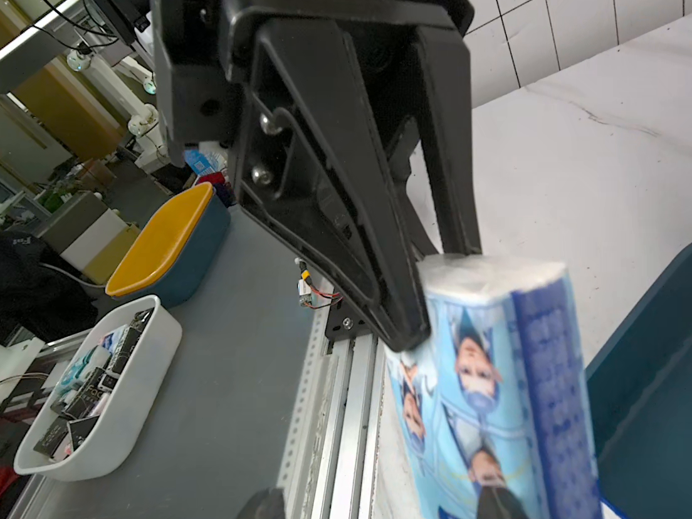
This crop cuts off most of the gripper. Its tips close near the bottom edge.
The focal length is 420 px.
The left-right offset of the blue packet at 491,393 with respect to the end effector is 2.2 cm to the right.
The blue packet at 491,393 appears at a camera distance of 8.6 cm.
